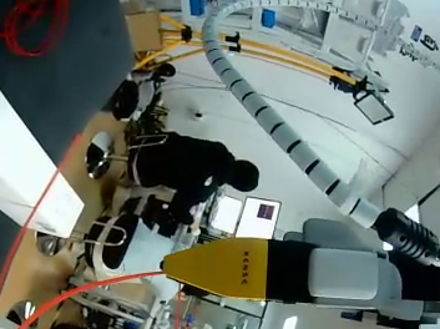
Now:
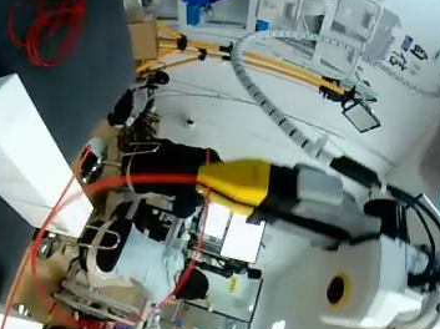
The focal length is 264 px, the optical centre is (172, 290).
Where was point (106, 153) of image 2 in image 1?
[113, 148]
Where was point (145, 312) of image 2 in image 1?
[154, 309]
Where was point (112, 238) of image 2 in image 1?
[118, 234]
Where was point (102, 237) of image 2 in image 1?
[108, 233]
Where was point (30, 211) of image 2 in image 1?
[14, 210]
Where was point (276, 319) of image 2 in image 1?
[288, 315]
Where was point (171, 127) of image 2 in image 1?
[179, 121]
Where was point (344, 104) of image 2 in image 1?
[356, 94]
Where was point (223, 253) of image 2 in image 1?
hidden
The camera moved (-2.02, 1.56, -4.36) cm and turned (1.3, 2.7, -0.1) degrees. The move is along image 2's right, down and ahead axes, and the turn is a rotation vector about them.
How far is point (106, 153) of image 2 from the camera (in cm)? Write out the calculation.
Same point in image 1: (113, 148)
Lens distortion: too large to triangulate
Depth ~ 191.7 cm
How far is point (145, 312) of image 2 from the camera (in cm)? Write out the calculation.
Same point in image 1: (154, 309)
Lens distortion: small
With the camera's turn undone = (154, 309) rotated by (-1.3, -2.7, 0.1) degrees = (141, 315)
Parallax in x = 141 - 145 = -4 px, too small to triangulate
Depth ~ 185.7 cm
